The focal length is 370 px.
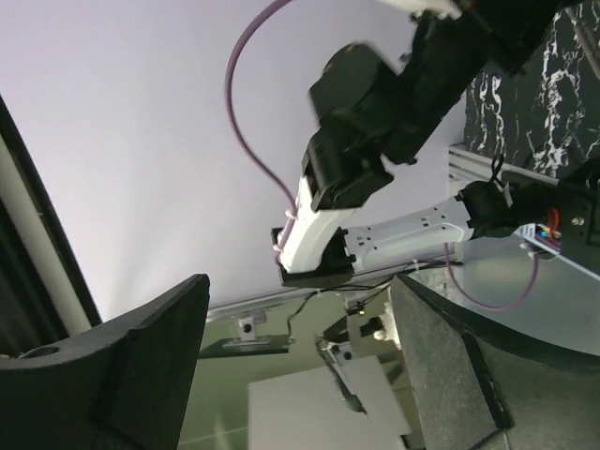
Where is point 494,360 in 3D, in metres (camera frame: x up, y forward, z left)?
(-0.024, 0.066, -0.035)

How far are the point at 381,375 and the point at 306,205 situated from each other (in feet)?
8.904

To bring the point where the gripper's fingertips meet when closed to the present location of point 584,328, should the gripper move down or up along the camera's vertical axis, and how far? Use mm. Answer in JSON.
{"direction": "down", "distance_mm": 138}

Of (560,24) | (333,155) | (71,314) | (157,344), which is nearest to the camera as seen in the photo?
(157,344)

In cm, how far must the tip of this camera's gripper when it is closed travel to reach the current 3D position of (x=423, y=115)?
23.6

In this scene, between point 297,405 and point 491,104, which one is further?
point 297,405

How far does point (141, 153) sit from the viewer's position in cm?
78.2

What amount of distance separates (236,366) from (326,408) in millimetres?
790

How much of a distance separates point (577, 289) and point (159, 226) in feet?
2.684

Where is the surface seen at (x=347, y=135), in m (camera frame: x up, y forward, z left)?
(0.083, 0.326, -0.039)

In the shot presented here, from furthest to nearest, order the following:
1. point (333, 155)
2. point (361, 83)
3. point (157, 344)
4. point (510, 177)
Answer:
point (510, 177)
point (333, 155)
point (361, 83)
point (157, 344)

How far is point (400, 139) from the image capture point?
0.330m

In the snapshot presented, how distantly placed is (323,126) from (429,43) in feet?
0.370

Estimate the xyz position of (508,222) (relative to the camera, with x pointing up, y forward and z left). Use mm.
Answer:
(10, 578, -325)

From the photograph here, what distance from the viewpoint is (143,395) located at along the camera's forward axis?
0.084m

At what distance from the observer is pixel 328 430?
95.74 inches

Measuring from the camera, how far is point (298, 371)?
9.729 ft

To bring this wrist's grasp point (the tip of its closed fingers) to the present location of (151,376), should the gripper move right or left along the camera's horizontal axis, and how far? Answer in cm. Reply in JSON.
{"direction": "left", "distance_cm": 3.5}

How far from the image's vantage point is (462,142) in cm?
83.6

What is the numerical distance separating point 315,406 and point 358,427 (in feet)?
1.139

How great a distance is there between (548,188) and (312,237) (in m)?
0.400

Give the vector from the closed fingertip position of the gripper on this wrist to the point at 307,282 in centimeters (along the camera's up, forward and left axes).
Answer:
(-6.4, 42.5, -0.7)

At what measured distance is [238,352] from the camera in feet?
2.722

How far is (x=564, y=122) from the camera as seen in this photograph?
0.533 metres

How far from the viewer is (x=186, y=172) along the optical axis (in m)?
0.811

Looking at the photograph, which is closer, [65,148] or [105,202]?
[65,148]

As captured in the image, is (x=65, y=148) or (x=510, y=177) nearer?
(x=510, y=177)
